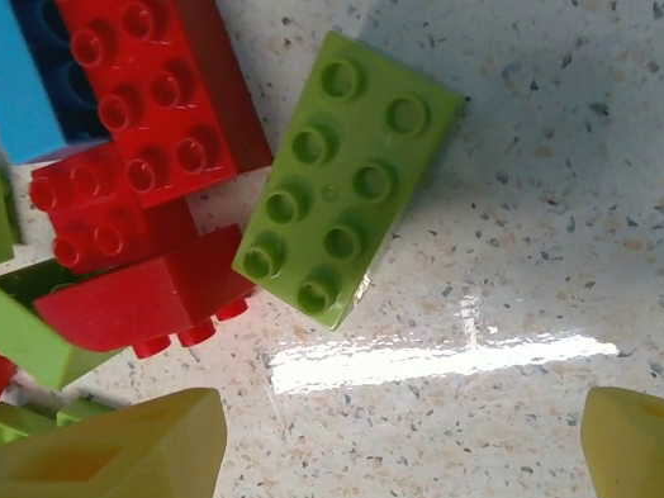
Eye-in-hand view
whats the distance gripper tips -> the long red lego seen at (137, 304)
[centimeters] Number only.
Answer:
7.3
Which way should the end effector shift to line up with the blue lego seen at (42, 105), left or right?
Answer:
left
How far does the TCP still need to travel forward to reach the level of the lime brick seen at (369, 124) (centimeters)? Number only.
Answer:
3.9
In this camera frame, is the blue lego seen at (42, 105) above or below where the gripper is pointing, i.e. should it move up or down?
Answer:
up
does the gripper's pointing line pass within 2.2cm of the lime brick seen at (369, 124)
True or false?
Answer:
False.
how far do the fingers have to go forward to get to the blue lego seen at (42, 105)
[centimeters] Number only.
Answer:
4.8
